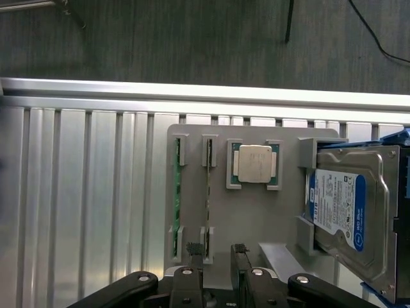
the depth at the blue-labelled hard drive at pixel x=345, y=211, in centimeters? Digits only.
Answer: 21.2
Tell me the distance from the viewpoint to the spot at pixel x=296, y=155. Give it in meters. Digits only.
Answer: 0.305
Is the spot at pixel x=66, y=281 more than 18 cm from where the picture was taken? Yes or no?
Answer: Yes.
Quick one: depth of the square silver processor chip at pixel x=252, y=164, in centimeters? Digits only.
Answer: 29.1
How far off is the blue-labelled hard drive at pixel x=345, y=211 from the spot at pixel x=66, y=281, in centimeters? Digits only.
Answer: 33.0
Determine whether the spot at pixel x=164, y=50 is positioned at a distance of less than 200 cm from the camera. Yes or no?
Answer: Yes.
